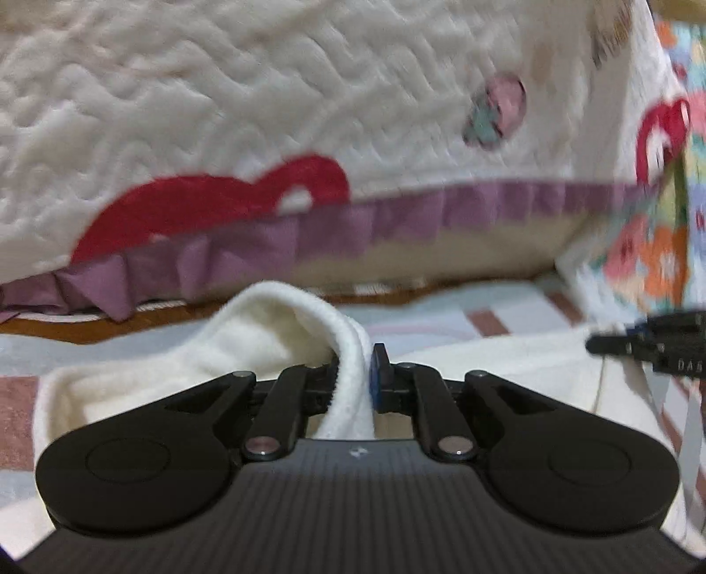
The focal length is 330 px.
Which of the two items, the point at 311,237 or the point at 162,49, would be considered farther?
the point at 311,237

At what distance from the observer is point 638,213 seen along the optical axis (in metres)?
0.461

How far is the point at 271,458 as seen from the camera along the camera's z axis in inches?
2.24

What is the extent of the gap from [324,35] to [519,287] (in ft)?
1.233

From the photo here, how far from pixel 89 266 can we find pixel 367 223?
19.7 centimetres

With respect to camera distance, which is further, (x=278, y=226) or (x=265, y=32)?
(x=278, y=226)

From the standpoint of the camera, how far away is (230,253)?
0.204 meters

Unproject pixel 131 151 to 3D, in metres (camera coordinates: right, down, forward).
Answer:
(-0.118, -0.064, 0.136)

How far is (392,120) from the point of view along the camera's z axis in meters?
0.197

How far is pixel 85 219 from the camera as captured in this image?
0.464 feet

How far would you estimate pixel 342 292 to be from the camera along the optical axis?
0.928ft

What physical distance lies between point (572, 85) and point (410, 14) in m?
0.205

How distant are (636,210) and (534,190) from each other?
387mm

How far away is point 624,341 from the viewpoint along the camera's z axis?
0.622 ft

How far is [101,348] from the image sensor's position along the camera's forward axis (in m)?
0.164

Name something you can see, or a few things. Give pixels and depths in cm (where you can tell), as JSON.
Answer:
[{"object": "cream garment", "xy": [185, 353]}, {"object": "bright floral cloth", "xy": [652, 247]}, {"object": "quilted cover", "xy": [264, 97], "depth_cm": 15.4}, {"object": "pleated purple ruffle", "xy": [397, 217], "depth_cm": 24.9}]

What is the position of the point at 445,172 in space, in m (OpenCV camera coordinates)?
(0.069, -0.078, 0.242)

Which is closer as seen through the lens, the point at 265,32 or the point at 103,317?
the point at 265,32
